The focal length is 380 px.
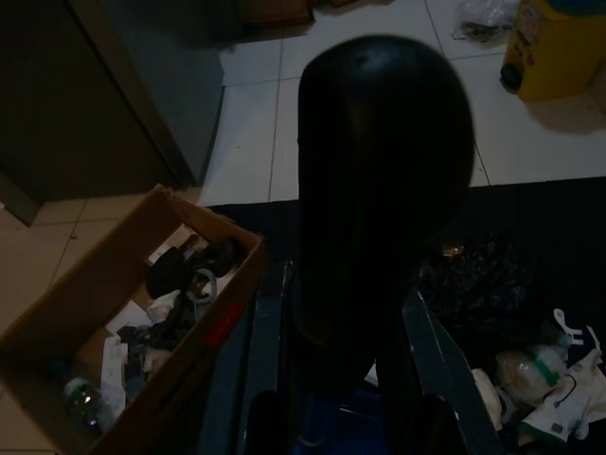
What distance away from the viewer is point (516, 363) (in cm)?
49.1

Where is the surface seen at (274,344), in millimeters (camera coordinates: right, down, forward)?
(-6, 21, 67)

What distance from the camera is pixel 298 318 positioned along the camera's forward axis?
0.242 ft

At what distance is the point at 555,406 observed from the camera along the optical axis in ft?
1.53

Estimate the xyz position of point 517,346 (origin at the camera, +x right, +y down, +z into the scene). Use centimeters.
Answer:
(28.8, 16.0, 50.7)

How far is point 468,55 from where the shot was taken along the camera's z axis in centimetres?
97.1

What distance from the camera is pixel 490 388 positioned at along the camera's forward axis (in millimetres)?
495

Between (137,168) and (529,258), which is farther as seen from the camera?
(137,168)

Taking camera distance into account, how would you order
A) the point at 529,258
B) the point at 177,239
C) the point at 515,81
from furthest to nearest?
the point at 515,81
the point at 177,239
the point at 529,258

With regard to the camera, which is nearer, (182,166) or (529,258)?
(529,258)

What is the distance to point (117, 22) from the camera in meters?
0.54

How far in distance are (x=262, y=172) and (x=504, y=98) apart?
23.16 inches

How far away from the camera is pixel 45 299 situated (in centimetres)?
52.8

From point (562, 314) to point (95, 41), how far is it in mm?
805

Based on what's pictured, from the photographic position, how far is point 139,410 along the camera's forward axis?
45.8 cm

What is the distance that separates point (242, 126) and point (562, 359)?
2.585ft

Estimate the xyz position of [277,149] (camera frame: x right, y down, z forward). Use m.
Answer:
(-0.064, -0.185, 0.876)

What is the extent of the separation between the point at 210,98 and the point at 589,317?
0.86 metres

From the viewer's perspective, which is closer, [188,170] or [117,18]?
[117,18]

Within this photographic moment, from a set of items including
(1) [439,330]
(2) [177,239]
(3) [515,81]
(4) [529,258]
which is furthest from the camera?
(3) [515,81]

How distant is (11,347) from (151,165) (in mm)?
399

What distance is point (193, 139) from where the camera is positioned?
2.603 ft

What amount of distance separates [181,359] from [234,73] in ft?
2.74
